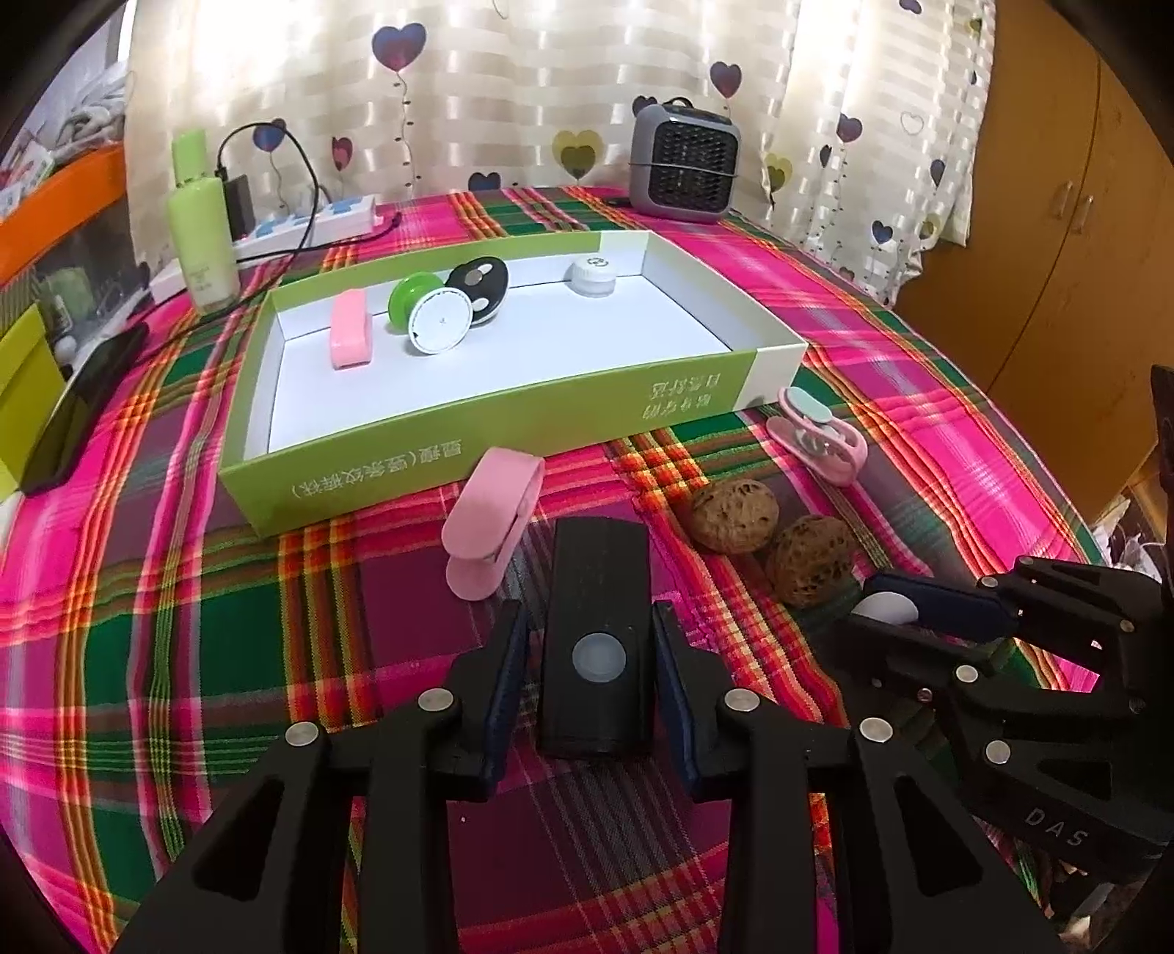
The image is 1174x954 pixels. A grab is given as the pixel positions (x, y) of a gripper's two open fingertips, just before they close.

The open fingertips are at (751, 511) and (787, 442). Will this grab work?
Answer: No

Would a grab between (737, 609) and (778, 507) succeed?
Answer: Yes

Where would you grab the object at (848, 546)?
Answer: [[718, 468], [811, 663]]

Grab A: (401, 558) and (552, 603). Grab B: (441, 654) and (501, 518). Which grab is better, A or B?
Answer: A

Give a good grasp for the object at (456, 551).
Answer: [[398, 558], [583, 546]]

